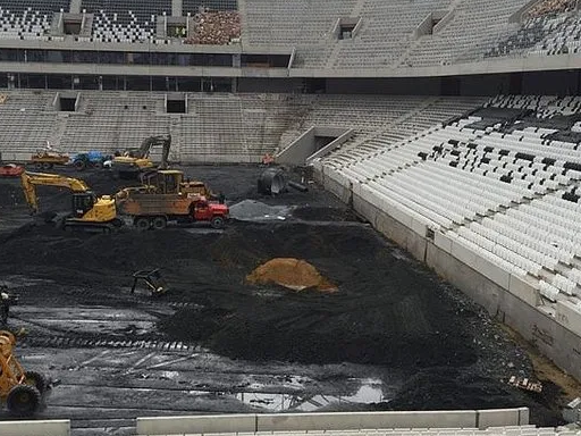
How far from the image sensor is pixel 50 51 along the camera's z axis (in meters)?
47.8

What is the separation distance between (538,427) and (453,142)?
2245 centimetres

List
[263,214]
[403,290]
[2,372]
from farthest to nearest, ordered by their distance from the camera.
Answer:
[263,214] > [403,290] > [2,372]

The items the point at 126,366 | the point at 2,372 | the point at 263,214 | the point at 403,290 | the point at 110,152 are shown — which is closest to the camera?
the point at 2,372

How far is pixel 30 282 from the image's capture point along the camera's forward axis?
19732 millimetres

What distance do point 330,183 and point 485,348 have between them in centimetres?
2072

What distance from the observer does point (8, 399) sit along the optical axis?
39.3ft

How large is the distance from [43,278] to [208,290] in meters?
4.96

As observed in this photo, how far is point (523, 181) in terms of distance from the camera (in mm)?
24952

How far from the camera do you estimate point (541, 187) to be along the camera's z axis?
2379 centimetres

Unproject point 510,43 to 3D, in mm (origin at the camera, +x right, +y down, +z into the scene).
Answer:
(11369, -9041, 36961)

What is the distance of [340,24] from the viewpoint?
52.5 meters

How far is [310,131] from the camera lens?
45120mm

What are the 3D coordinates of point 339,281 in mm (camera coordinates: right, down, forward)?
(1421, 1824, 20431)

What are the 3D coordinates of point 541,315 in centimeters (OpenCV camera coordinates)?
(563, 218, 1605)

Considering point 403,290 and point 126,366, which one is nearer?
point 126,366

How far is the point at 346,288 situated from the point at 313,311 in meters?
2.36

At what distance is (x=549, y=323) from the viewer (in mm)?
15737

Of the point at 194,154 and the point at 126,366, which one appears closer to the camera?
the point at 126,366

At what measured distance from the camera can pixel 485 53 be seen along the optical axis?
1513 inches

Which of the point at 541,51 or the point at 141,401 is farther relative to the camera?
the point at 541,51

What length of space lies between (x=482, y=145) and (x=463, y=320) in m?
15.0

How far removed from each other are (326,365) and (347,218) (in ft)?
48.5
